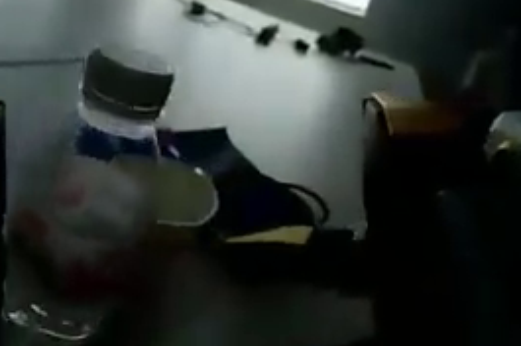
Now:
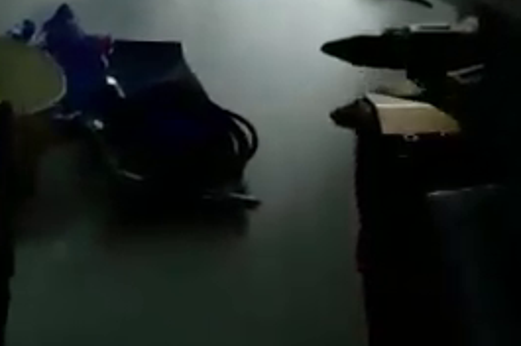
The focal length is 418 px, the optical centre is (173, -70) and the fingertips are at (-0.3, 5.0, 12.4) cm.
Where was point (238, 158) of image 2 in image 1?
[316, 222]
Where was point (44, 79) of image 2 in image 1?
[197, 193]
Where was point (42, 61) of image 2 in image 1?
[193, 177]
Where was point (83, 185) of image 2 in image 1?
[209, 273]
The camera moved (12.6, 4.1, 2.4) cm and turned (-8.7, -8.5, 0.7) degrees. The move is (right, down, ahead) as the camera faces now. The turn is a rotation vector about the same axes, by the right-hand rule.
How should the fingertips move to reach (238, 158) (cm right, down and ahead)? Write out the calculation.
Match in image 1: (316, 222)
Lens distortion: too large to triangulate
Depth ≈ 28.5 cm
Right of the camera ≈ 5.1 cm
Down from the camera ≈ 17.6 cm
From the fingertips = (right, down, depth) − fingertips = (5.1, 17.6, 28.5) − (-0.3, 5.0, 12.4) = (5.4, 12.6, 16.1) cm
Between the fingers? no
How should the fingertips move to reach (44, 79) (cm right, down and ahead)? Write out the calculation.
Match in image 1: (197, 193)
Lens distortion: large, but it mostly cancels out here
Without the rotation = (197, 193) rotated by (8.7, 8.5, -0.7) degrees = (259, 115)
Disparity in x = 259 − 44 = 215 px
Pixels from centre = 259 − 173 = 86 px
Depth = (focal length × move right − pixels from centre × move ahead) ÷ disparity = (418 × 12.6 − 86 × 2.4) ÷ 215 = (5266.8 − 206.4) ÷ 215 = 5060.4 ÷ 215 = 23.5 cm
Right of the camera ≈ -7.9 cm
Down from the camera ≈ 9.1 cm
From the fingertips = (right, down, depth) − fingertips = (-7.9, 9.1, 23.5) − (-0.3, 5.0, 12.4) = (-7.6, 4.1, 11.1) cm
Between the fingers? no
